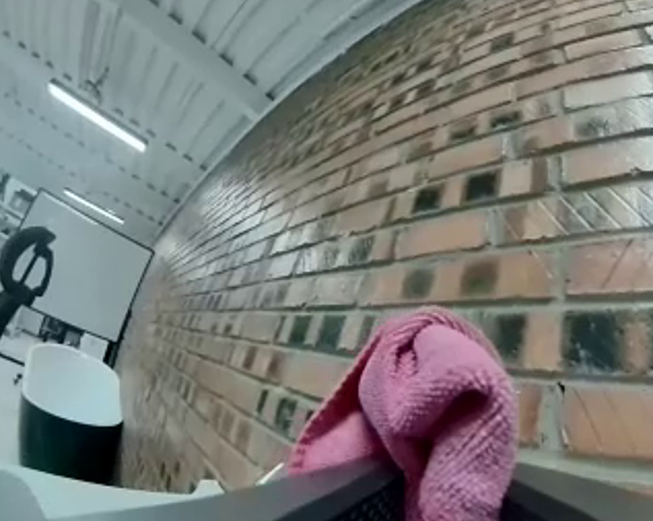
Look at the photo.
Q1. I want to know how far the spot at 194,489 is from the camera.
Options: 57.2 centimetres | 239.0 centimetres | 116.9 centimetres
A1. 57.2 centimetres

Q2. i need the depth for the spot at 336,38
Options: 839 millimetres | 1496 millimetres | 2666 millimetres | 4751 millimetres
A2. 1496 millimetres

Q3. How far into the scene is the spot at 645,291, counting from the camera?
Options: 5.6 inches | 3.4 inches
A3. 5.6 inches

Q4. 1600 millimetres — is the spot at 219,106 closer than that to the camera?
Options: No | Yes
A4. No

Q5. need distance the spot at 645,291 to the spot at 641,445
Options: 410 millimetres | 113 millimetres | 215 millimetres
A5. 113 millimetres

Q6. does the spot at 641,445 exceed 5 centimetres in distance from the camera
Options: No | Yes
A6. Yes

